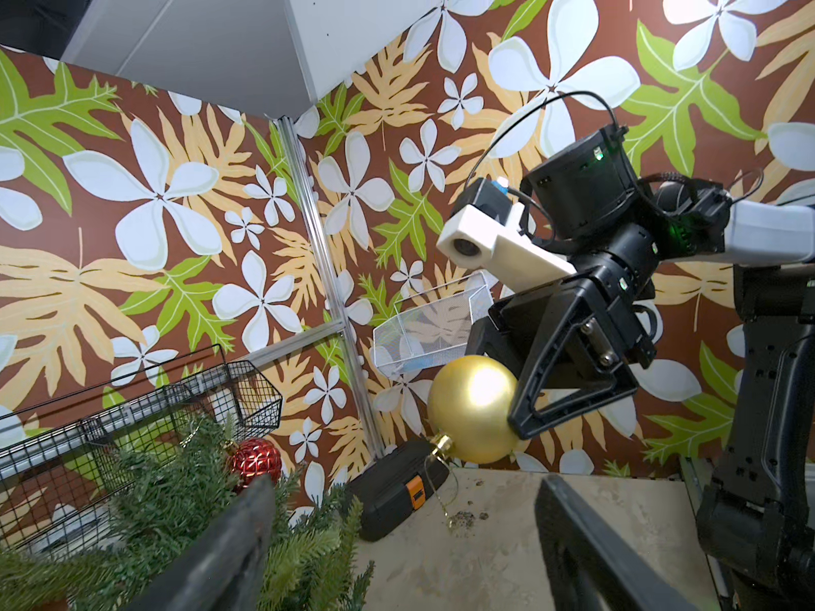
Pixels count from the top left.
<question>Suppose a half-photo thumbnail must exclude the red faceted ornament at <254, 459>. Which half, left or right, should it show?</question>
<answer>right</answer>
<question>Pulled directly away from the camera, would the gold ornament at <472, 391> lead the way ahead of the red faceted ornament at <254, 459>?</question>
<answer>no</answer>
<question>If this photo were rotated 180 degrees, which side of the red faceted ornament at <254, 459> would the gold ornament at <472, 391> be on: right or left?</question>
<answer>left</answer>
